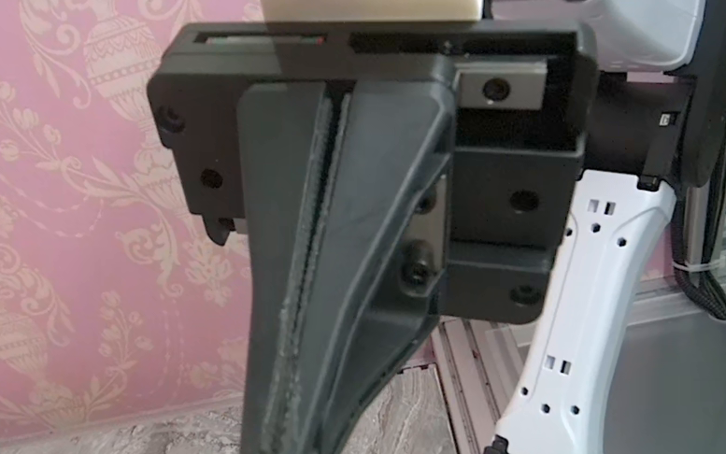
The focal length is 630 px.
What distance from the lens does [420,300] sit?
0.504 ft

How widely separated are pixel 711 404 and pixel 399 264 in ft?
1.984

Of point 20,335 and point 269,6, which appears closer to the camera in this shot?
point 269,6

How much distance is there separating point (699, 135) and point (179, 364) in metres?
0.624

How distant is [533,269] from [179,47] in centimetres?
10.1

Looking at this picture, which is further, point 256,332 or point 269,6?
point 269,6

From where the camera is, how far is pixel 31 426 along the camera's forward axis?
32.87 inches

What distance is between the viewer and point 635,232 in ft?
1.438

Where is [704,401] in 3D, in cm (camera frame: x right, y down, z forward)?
(31.8, 15.8, 64.7)

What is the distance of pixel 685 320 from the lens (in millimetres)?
733

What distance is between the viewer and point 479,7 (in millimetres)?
148

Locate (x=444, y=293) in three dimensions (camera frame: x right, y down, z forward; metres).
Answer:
(0.019, 0.017, 0.166)

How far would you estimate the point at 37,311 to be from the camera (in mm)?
742

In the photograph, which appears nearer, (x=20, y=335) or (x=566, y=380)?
(x=566, y=380)

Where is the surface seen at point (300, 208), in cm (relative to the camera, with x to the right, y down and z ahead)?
(-1.3, -0.3, 12.2)

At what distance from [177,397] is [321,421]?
30.94 inches

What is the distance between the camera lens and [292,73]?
5.49 inches

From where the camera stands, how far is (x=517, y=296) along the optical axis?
0.169m

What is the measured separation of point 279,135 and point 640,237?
36.3 cm

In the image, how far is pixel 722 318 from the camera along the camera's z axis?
72.7 cm

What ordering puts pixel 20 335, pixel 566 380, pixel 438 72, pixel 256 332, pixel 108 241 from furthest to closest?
1. pixel 20 335
2. pixel 108 241
3. pixel 566 380
4. pixel 438 72
5. pixel 256 332

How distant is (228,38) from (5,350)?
78.0 cm

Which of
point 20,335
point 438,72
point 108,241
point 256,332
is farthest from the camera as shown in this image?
point 20,335
